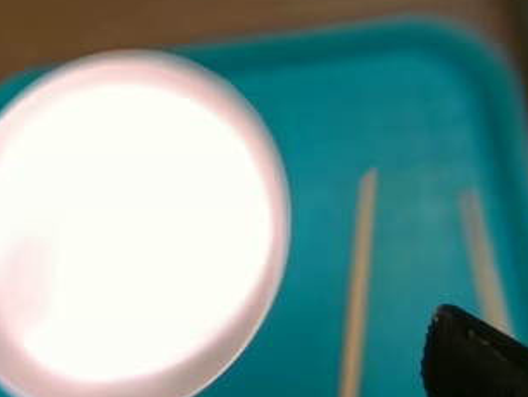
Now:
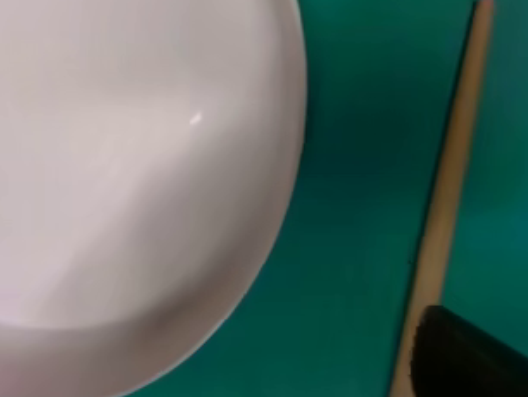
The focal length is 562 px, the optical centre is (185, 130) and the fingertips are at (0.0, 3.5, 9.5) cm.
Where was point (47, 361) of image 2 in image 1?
[113, 393]
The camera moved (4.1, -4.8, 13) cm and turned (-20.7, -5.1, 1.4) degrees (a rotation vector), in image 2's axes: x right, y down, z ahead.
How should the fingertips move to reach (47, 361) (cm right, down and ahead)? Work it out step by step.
Same point in image 1: (113, 393)
Lens distortion: small
With the camera's turn undone = (113, 393) rotated by (20.7, 5.1, -1.4) degrees = (172, 173)
Shift in y = 173 - 361 = -188 px
Pixels from centre = 173 - 130 = 43 px
Depth = (focal length · move down - pixels from centre · move ahead) / shift = (562 · (-4.8) - 43 · 13) / (-188) = (-2697.6 - 559) / (-188) = -3256.6 / (-188) = 17.3 cm
Right of the camera = (x - centre x) · depth / focal length = (47 - 185) · 17.3 / 562 = -4.2 cm
Down from the camera = (y - centre y) · depth / focal length = (361 - 130) · 17.3 / 562 = 7.1 cm
Offset = (right, down, depth) - fingertips = (-4.2, 7.1, 17.3) - (0.0, 3.5, 9.5) = (-4.2, 3.6, 7.8) cm
Between the fingers? no
